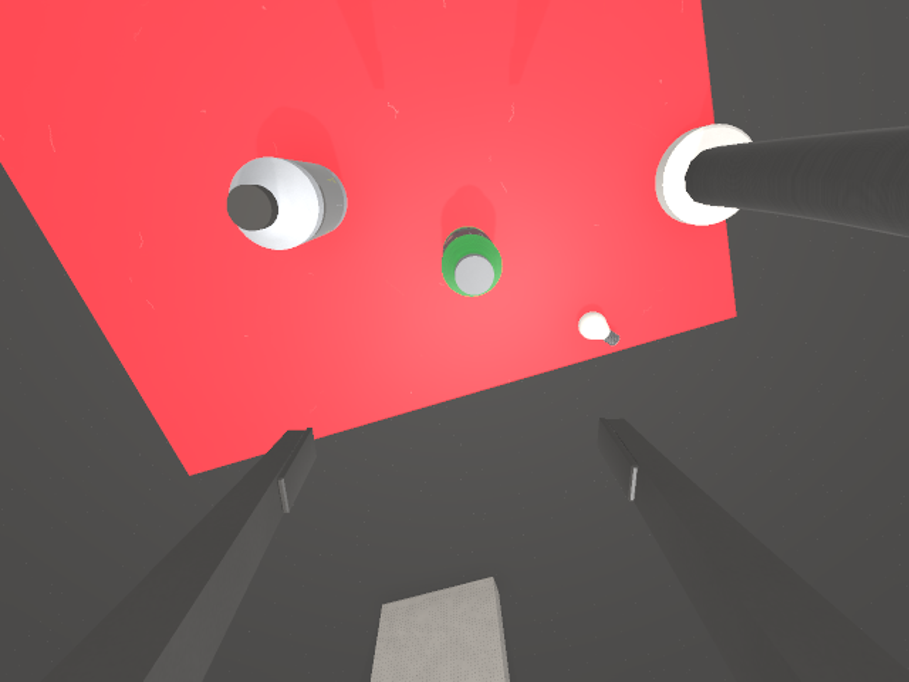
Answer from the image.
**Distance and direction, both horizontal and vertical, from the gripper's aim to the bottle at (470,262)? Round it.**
right 1 centimeter, then up 2 centimeters

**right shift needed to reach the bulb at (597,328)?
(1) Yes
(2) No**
1

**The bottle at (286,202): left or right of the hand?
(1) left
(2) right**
1

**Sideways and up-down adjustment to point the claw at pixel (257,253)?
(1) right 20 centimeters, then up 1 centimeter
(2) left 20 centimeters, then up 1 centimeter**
2

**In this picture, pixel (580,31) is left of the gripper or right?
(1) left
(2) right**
2

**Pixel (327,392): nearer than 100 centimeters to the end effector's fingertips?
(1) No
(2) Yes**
2

